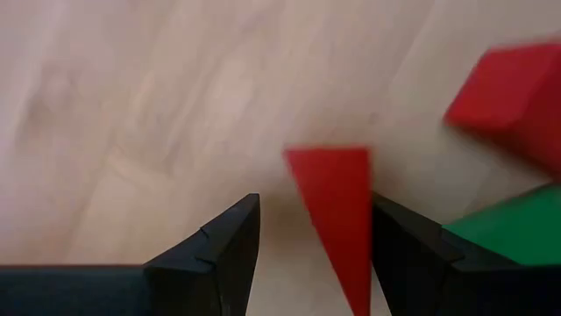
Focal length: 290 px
Query: Along the image's horizontal, which way should someone push the red block seen at 330,170 to move it toward the green block seen at 514,228, right or left?
Result: right
Query: Tap the red block seen at 330,170 on its side nearest the green block seen at 514,228. Does it scoot right or left as the camera sees it?
Result: left
Query: If y coordinates were measured upward from the bottom edge of the photo, which of the red block seen at 330,170 or the green block seen at 514,228 would have the larger y?
Result: the red block
